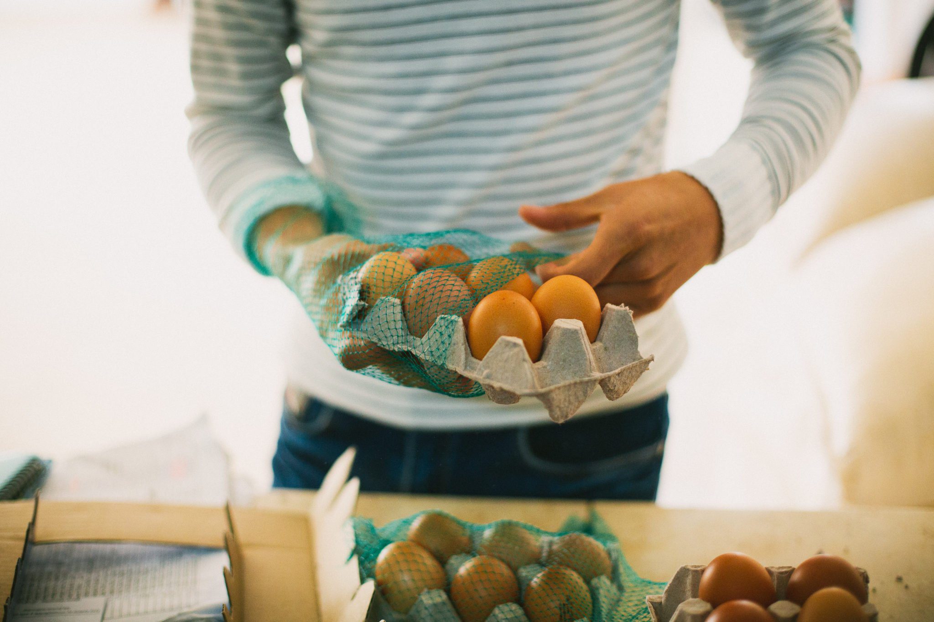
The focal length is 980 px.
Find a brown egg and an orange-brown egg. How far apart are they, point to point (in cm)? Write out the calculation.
Brown egg: at (504, 324), depth: about 58.2 cm
Orange-brown egg: at (825, 578), depth: about 58.4 cm
Difference across the image: about 24.4 cm
Depth difference = 58.4 - 58.2 = 0.2 cm
Distance = sqrt(difference across the image^2 + depth difference^2) = sqrt(24.4^2 + 0.2^2) = 24.4 cm
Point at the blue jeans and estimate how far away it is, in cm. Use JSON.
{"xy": [480, 454], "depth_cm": 81.6}
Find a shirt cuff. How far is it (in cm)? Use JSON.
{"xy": [738, 190], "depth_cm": 69.4}
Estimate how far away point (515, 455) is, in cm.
81.1
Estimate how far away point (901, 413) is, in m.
1.08
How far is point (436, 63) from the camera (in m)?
0.77
